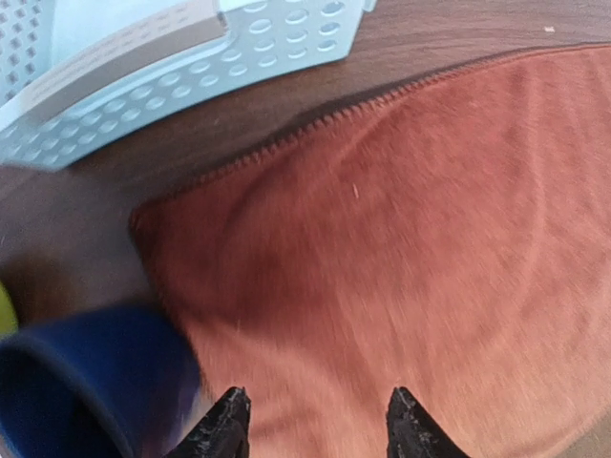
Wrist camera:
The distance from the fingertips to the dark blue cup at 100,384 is three inches.
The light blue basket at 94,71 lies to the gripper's left.
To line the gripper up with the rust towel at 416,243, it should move two inches right and one inch up.
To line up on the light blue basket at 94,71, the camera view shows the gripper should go up.
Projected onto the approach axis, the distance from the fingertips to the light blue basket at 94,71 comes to one inch.
